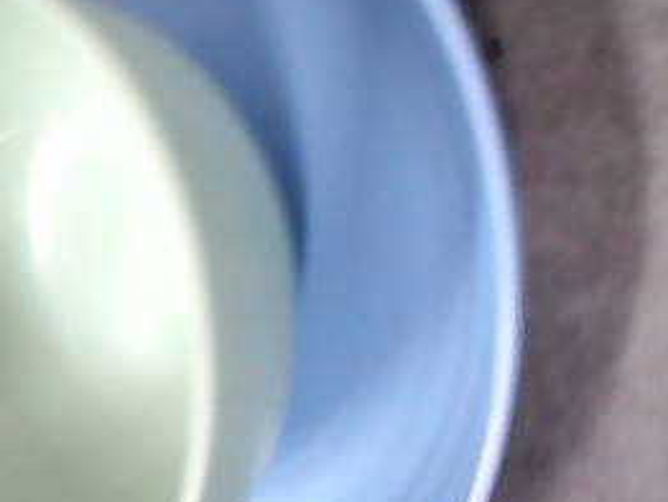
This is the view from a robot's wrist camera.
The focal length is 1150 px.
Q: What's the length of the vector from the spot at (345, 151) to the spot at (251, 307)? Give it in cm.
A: Approximately 4.5 centimeters
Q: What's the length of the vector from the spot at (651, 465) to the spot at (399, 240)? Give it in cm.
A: Approximately 6.2 centimeters
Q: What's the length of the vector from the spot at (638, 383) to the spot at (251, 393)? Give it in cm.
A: Approximately 6.9 centimeters
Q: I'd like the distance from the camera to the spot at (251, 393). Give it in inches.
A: Approximately 8.4 inches
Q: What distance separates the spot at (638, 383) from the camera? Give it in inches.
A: Approximately 8.4 inches
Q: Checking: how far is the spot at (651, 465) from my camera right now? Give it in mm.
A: Approximately 214 millimeters
